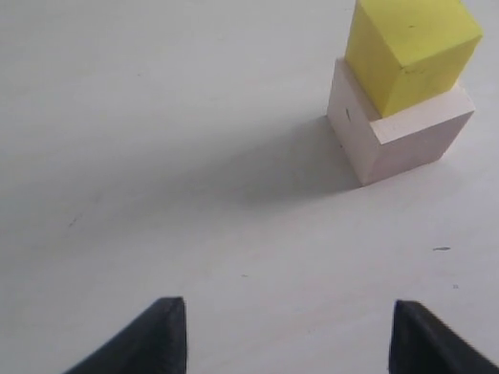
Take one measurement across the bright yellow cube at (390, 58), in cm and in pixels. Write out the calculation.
Real size ≈ 8.5 cm
Edges: (346, 58), (468, 58)
Size in the image = 468 - 346 = 122 px
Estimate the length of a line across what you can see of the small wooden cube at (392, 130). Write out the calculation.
Real size ≈ 10.8 cm
Edges: (328, 116), (451, 143)
Size in the image = sqrt((451 - 328)^2 + (143 - 116)^2) = 126 px
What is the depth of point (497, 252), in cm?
39.0
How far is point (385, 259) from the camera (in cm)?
38.5
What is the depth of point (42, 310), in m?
0.365
